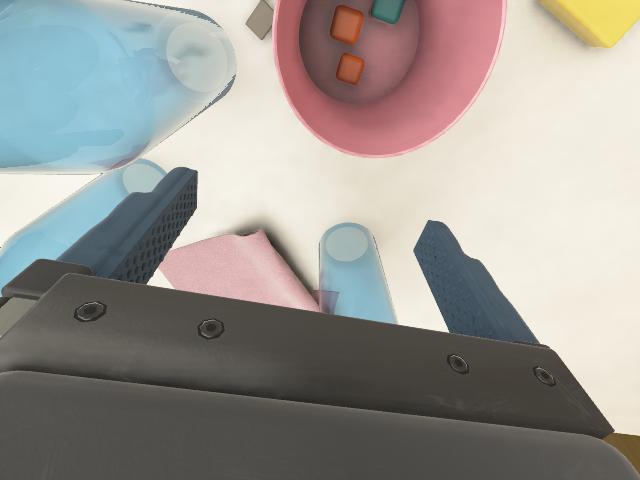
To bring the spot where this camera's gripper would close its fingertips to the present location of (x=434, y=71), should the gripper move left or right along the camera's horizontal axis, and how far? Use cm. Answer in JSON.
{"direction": "right", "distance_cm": 8.1}

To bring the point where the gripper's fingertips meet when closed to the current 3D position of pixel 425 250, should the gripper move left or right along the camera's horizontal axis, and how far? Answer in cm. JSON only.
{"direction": "right", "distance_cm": 5.4}

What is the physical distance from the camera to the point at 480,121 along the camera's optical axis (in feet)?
0.967

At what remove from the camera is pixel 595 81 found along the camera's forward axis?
10.88 inches

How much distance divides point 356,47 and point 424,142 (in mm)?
131

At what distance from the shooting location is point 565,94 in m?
0.282

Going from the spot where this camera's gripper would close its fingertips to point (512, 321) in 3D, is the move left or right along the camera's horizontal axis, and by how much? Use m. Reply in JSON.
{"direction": "right", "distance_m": 0.065}

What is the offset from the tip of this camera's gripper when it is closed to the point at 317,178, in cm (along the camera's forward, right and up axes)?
(17.3, 0.0, 5.2)

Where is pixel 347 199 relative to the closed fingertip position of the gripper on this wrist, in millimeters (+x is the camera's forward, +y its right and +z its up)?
(187, 33, 31)

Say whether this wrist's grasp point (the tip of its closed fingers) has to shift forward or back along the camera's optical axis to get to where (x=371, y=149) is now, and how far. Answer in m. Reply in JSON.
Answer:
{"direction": "forward", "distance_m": 0.034}

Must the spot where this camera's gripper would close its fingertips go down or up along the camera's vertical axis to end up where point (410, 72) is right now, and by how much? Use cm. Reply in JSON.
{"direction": "up", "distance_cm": 12.4}

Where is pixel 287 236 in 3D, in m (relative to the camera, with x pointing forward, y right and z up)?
(0.366, -0.038, 0.004)

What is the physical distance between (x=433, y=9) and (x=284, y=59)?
0.120m

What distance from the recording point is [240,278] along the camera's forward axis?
40.1cm

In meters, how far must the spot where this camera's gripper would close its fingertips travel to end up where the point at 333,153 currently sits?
0.176

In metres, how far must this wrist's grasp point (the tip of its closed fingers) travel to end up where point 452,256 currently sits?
0.065

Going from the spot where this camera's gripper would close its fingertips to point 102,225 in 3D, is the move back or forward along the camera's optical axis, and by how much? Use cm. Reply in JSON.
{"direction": "back", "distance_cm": 5.9}

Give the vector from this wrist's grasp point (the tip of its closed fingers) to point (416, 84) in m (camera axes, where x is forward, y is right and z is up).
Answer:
(0.082, 0.075, 0.104)

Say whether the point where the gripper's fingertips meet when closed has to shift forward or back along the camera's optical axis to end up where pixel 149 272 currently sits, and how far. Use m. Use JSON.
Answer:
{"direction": "back", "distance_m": 0.048}

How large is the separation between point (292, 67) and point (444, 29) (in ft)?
0.337
